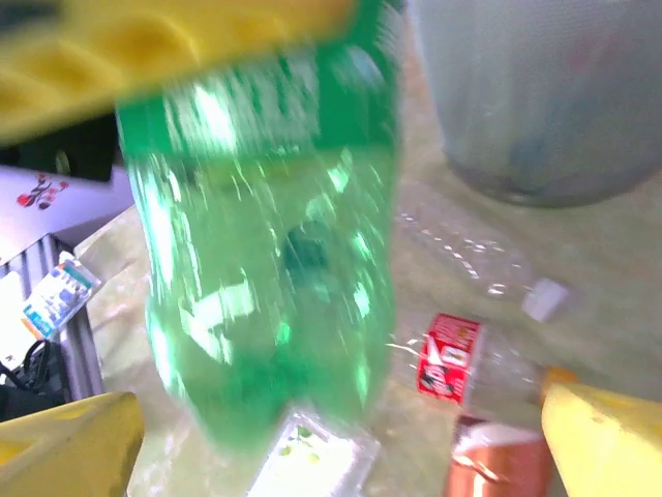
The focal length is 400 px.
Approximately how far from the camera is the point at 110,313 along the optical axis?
1.568 ft

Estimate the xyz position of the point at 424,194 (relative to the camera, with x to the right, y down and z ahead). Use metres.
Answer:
(0.095, -0.057, 0.421)

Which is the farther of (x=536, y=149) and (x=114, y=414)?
(x=536, y=149)

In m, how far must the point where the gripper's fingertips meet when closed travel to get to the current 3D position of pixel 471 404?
0.242

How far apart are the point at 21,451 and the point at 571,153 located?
345mm

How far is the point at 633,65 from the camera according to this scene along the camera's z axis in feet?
0.771

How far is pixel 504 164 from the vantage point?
34.0 centimetres

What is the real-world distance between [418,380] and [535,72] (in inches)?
8.46

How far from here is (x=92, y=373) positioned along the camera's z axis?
43.9 centimetres

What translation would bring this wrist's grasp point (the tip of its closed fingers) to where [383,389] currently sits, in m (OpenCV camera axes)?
(0.038, 0.078, 0.234)

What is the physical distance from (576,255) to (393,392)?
191 millimetres

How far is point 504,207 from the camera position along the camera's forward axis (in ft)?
1.253

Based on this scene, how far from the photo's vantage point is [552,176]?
325mm

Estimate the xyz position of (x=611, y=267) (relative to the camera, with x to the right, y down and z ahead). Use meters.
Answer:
(0.223, 0.015, 0.320)

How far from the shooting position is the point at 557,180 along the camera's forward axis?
328 millimetres

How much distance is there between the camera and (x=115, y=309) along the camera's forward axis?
479 mm

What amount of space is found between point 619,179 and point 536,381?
0.626ft

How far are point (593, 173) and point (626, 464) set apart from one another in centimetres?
31.1

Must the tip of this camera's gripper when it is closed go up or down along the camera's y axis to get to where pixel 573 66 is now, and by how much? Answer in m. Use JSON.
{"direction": "up", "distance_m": 0.146}

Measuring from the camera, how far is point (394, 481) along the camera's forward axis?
0.949 ft

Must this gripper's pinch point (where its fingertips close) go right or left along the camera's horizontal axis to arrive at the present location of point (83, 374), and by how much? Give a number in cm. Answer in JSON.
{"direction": "left", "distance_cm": 28.0}

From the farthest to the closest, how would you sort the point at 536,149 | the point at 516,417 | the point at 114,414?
the point at 536,149
the point at 516,417
the point at 114,414

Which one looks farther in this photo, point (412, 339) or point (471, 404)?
point (412, 339)

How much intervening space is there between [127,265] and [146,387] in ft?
0.589

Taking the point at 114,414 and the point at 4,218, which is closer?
the point at 114,414

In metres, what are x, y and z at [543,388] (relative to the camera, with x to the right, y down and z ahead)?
(0.133, 0.088, 0.253)

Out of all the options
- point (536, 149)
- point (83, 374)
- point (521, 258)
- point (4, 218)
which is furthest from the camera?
point (4, 218)
